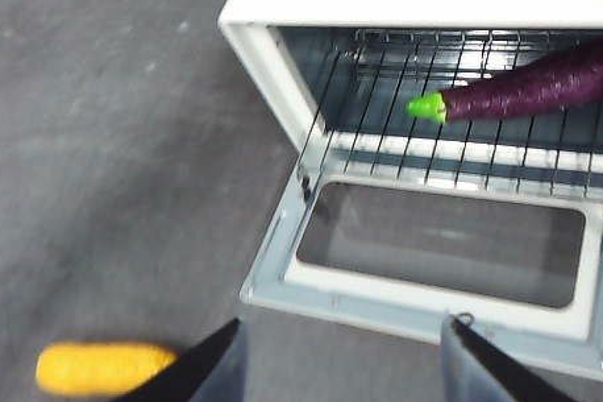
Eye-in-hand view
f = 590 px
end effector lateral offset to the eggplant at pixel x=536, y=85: right: 136 mm
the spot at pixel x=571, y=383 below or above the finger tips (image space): below
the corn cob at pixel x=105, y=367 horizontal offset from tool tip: left: 201 mm
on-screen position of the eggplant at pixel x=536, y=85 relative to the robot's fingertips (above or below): above
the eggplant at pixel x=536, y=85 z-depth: 427 mm
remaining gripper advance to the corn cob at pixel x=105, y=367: 303 mm
